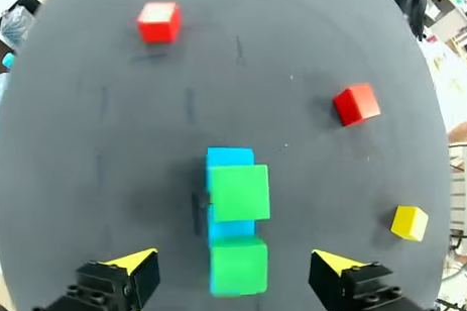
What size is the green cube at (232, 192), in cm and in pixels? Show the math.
Actual span ≈ 3.0 cm
Opposite edges: (210, 194), (268, 191)
Span in the image = √((268 - 210)² + (194 - 191)²) = 58 px
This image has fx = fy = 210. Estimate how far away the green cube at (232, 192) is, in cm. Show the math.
Depth = focal length · actual span / span in the image = 210 · 3.0 / 58 = 10.9 cm
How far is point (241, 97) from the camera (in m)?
0.175
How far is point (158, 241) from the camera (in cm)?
16.1
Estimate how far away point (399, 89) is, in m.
0.198
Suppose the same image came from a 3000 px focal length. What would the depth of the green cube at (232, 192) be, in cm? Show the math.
Depth = focal length · actual span / span in the image = 3000 · 3.0 / 58 = 155.2 cm
